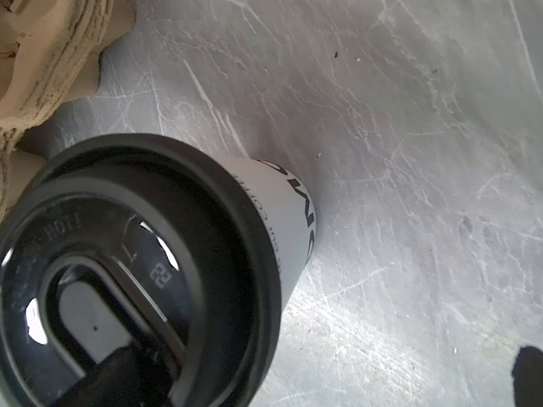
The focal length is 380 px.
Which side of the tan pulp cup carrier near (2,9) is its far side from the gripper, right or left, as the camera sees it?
Left
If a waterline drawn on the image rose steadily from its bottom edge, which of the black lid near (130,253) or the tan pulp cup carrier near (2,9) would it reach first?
The black lid
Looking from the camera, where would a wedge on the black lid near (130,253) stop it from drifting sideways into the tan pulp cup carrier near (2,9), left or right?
Left
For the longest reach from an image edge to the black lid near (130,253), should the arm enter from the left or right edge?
Right
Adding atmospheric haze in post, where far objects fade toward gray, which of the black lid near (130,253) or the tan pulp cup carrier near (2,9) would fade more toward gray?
The tan pulp cup carrier
